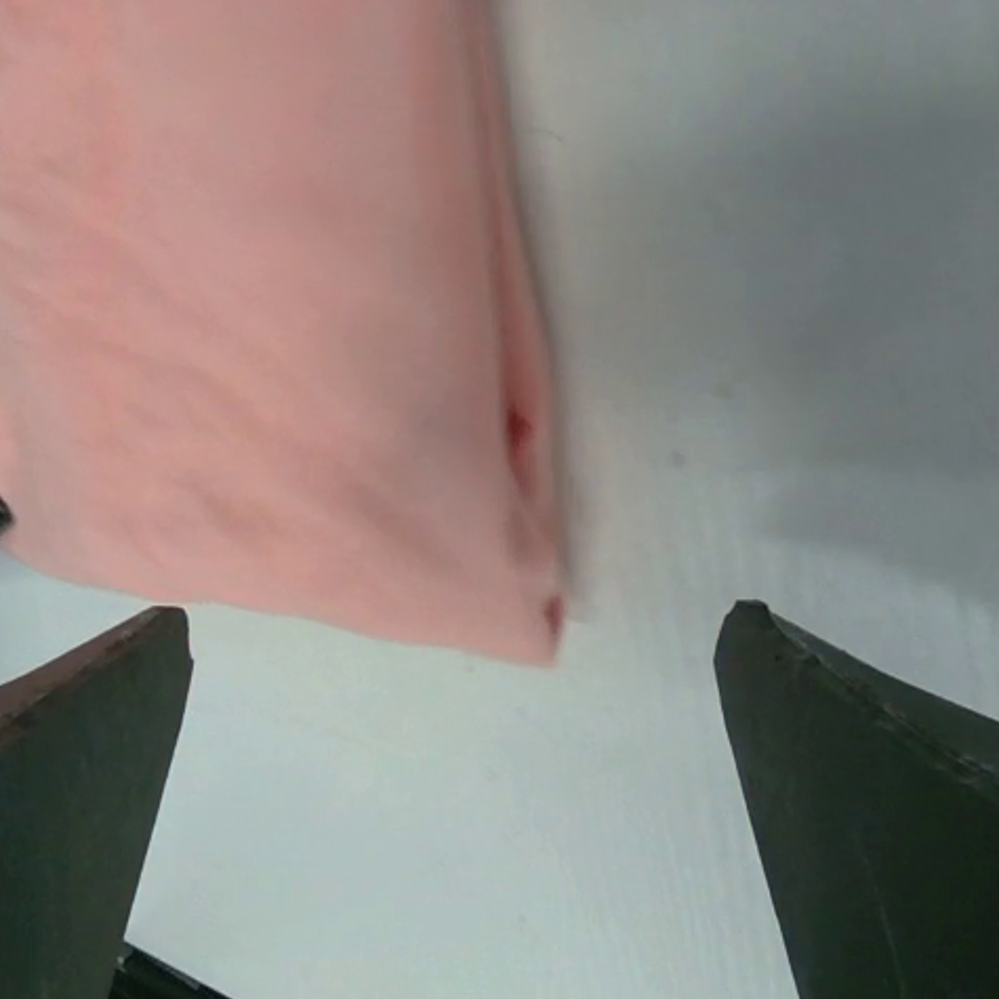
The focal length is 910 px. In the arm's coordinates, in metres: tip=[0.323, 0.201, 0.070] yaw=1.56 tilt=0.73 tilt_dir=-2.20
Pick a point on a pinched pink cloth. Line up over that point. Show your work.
Pinched pink cloth: at (184, 190)
Where the gripper would land: (611, 500)
Error right in the image ≈ -0.101 m
Error up in the image ≈ 0.056 m
Image right, in the arm's axes = (cos(yaw), sin(yaw)) = (cos(1.56), sin(1.56)) = (0.011, 1.000)
Image up, in the arm's axes = (-sin(yaw), cos(yaw)) = (-1.000, 0.011)
Move = error right × image right + error up × image up = -0.101 × (0.011, 1.000) + 0.056 × (-1.000, 0.011) = (-0.057, -0.100) m
New position = tip + move = (0.323, 0.201) + (-0.057, -0.100) = (0.266, 0.101) m
Length of the move = √((-0.057)² + (-0.100)²) = 0.115 m
Already lined up (within 0.02 m)? 0.115 ≥ 0.02, so no
